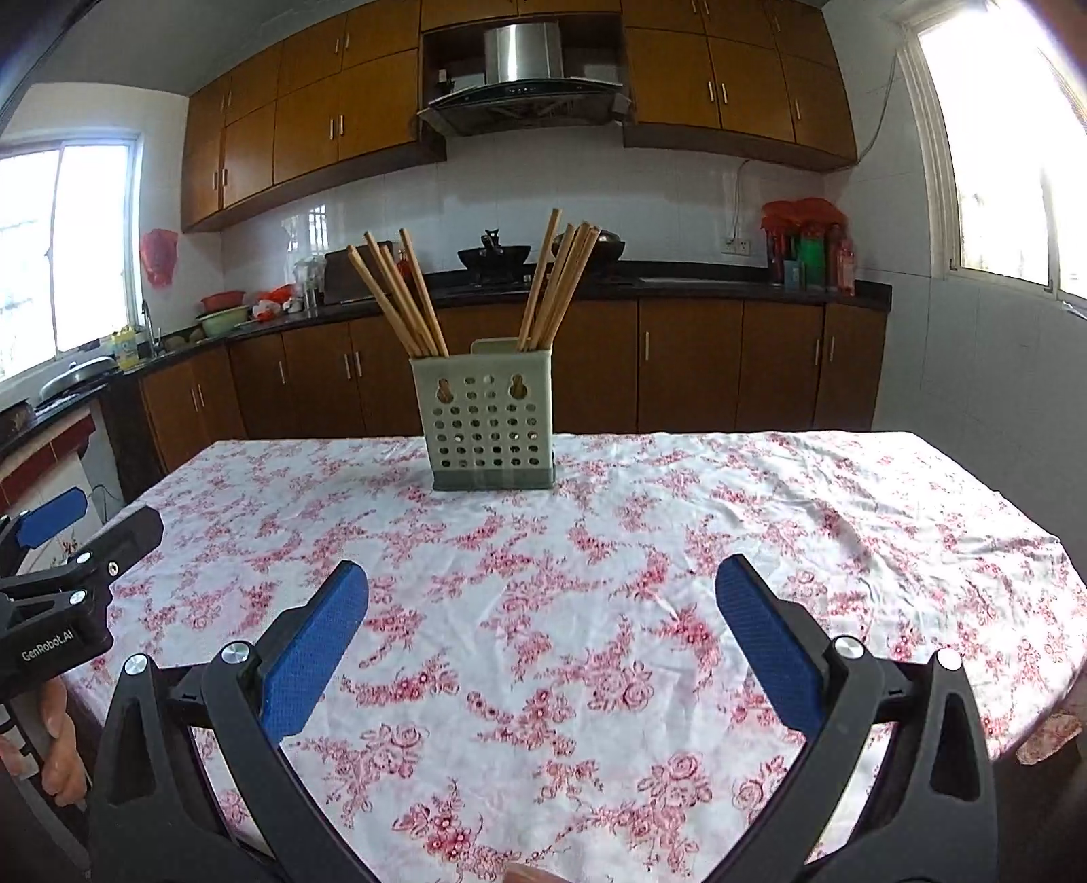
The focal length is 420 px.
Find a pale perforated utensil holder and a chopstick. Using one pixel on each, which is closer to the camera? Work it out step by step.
Pale perforated utensil holder: at (484, 406), depth ~ 39.2 cm
Chopstick: at (537, 283), depth ~ 32.2 cm
Compare the depths: 32.2 < 39.2
Closer to the camera: chopstick
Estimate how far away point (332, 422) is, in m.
1.70
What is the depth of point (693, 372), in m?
1.51
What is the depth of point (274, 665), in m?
0.06
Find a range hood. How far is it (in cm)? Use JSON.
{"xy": [526, 93], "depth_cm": 123.6}
